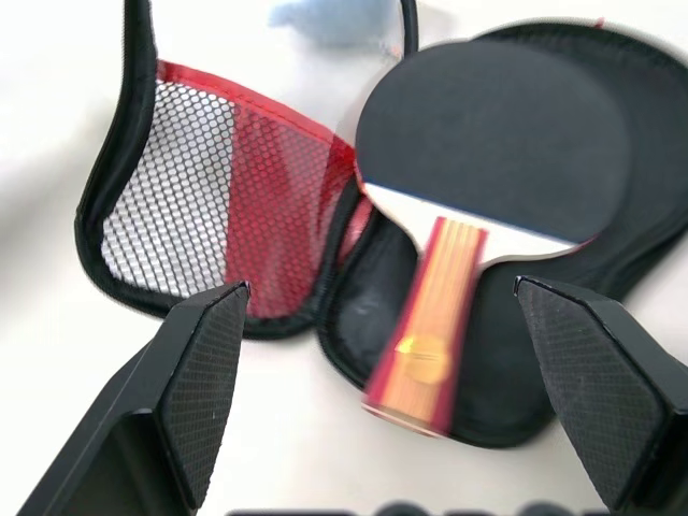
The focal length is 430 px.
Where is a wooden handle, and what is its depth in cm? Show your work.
Position in the image: (425, 323)
Edge pixels: (404, 426), (446, 217)
Apparent size = √((446 - 404)² + (426 - 217)²) = 213 px
Real size ≈ 9.0 cm
Depth = focal length × real size / apparent size = 430 × 9.0 / 213 = 18.2 cm
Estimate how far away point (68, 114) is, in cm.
30.7
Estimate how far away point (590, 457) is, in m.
0.076
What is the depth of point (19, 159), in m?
0.285
